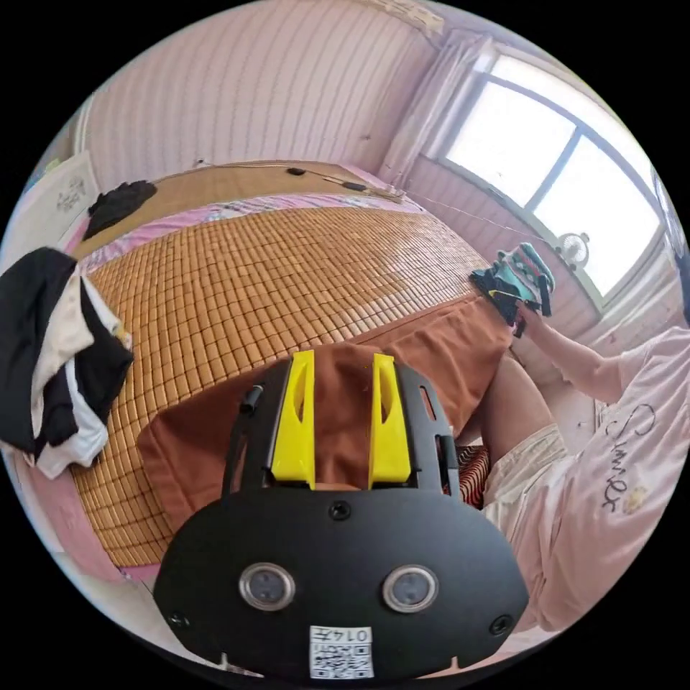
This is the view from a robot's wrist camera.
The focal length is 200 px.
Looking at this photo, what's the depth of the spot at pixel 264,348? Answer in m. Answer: 0.406 m
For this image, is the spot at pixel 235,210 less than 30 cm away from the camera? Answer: no
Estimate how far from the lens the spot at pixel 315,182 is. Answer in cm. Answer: 104.0 cm
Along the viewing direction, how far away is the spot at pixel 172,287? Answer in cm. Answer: 40.5 cm
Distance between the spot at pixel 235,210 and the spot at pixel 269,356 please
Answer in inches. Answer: 29.0 in
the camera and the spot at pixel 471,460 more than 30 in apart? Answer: no
